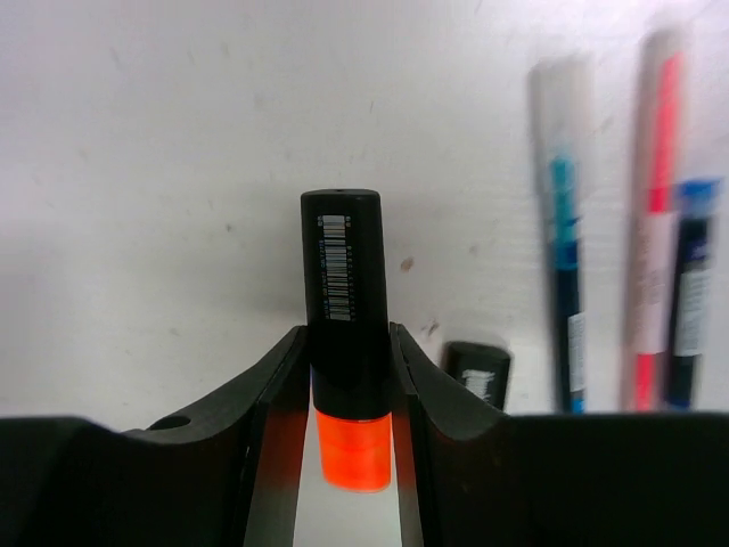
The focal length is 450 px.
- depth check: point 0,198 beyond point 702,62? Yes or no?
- yes
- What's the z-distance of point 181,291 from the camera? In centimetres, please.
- about 18.9 centimetres
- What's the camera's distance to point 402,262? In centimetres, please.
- about 16.8 centimetres
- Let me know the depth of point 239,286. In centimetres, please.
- about 18.4 centimetres
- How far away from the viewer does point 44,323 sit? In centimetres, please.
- about 20.8 centimetres
